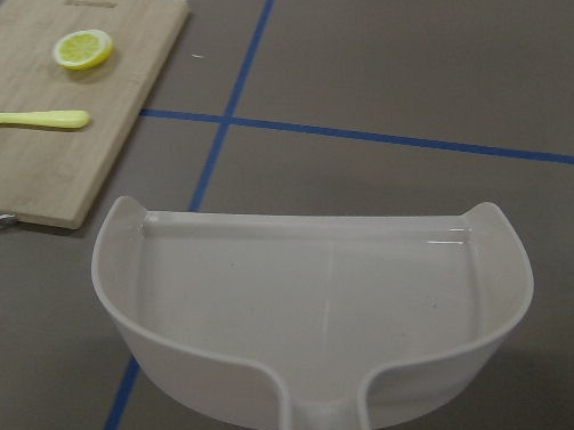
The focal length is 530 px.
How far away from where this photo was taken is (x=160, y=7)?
64.8 centimetres

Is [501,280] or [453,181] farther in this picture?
[453,181]

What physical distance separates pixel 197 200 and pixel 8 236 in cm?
17.7

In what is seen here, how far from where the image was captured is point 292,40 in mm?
625

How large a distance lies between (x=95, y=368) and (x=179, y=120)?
26.7 centimetres

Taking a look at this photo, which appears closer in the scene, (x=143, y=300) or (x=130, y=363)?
(x=143, y=300)

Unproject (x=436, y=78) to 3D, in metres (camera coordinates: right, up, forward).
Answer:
(0.163, 0.149, 0.576)

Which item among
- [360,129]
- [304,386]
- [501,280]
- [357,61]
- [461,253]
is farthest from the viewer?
[357,61]

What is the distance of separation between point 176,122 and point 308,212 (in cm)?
18.3

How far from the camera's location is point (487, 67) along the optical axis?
0.580 meters

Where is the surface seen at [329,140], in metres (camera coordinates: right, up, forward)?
(0.043, 0.075, 0.536)

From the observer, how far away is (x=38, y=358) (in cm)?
42.8

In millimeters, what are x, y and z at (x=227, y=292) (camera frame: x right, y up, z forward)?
(-35, -45, 311)

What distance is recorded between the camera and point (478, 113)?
1.785ft

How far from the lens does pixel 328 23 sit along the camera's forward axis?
0.638 meters

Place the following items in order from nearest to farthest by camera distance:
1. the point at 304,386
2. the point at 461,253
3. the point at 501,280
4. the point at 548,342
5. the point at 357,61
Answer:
the point at 304,386 → the point at 501,280 → the point at 461,253 → the point at 548,342 → the point at 357,61

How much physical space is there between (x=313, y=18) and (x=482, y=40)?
0.200 m

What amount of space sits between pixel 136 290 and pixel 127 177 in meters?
0.240

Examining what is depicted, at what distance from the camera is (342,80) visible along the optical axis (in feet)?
1.910

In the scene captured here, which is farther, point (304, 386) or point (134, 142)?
point (134, 142)

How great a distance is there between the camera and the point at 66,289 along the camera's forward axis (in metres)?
0.461

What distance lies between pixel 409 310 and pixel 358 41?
40.3 cm

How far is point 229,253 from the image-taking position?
1.074ft
